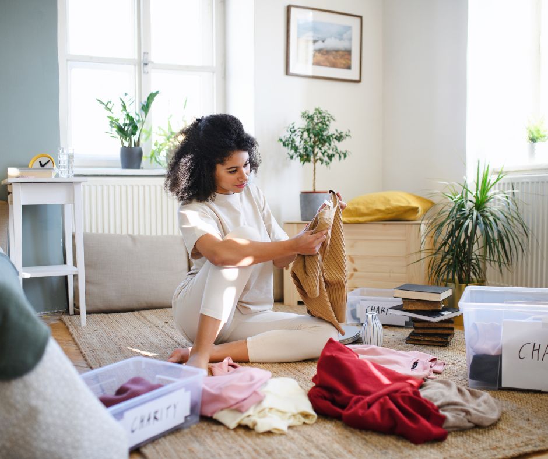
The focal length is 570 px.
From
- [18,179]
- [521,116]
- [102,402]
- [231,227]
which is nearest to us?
[102,402]

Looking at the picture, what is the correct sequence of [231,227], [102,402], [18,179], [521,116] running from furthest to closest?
[521,116]
[18,179]
[231,227]
[102,402]

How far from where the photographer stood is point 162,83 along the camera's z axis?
3.84 meters

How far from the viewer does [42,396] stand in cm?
100

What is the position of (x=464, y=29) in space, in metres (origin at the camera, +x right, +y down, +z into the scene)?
(1.09, -1.14, 3.26)

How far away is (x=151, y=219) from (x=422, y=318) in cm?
186

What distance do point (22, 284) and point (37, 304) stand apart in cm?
16

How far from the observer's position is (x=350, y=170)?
12.7 feet

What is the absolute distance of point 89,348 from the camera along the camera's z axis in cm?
236

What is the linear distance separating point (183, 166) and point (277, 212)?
1.61 meters

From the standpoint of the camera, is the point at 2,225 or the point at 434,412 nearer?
the point at 434,412

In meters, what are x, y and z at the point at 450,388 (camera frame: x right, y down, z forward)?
(0.51, 0.46, 1.64)

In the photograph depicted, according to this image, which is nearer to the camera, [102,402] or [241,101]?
[102,402]

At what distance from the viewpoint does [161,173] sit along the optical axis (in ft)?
11.9

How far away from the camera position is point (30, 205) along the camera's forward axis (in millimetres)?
3076

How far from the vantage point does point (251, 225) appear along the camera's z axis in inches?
86.9

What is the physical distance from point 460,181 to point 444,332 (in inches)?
47.5

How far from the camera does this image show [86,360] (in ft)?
7.07

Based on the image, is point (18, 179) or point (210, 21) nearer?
point (18, 179)

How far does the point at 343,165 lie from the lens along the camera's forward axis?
12.6ft

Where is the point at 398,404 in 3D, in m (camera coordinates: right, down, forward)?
(0.32, 0.45, 1.45)

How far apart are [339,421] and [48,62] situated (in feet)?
8.25

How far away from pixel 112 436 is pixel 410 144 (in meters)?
3.05
